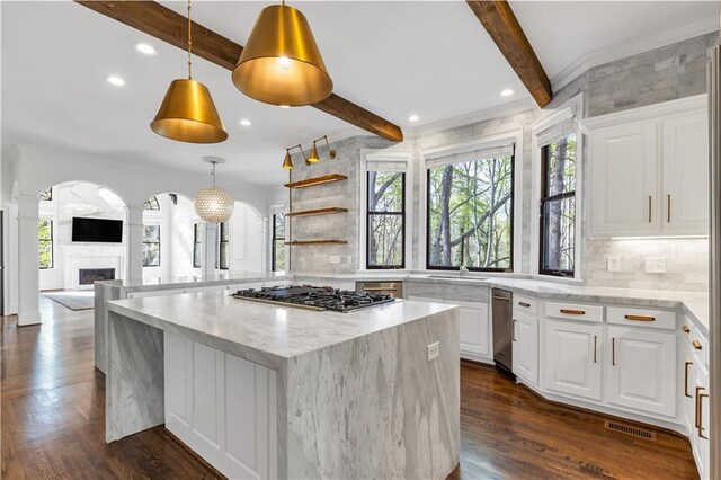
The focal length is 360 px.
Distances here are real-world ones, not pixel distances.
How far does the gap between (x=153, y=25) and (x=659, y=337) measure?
3.90 metres

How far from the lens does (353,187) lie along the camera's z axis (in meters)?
4.94

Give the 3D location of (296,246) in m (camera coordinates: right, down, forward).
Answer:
(-1.00, 0.10, 5.70)

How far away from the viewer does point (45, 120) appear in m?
4.36

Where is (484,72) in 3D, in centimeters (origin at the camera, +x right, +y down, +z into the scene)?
(115, -154, 334)

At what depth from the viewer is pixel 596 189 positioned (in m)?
2.87

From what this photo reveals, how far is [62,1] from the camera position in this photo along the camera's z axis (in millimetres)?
2367

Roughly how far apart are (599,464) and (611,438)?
374 millimetres

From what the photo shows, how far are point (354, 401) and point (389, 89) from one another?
10.4 ft

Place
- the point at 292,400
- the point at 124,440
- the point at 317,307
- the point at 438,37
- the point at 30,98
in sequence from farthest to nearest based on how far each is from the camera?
the point at 30,98
the point at 438,37
the point at 124,440
the point at 317,307
the point at 292,400

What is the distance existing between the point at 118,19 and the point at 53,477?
270 cm

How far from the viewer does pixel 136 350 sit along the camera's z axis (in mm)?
2418

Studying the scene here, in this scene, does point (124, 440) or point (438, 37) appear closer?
point (124, 440)

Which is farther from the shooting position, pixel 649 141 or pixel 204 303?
pixel 649 141

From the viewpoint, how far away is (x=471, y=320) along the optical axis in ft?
12.4

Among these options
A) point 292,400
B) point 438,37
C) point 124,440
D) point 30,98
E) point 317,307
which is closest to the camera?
point 292,400

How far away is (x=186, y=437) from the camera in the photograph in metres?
2.22

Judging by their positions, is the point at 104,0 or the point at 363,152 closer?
the point at 104,0

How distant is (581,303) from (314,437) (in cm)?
232

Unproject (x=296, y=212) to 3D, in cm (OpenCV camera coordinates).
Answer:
(-98, -43, 558)

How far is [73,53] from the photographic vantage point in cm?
294

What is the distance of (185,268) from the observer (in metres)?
11.7

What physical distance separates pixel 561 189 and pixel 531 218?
44cm
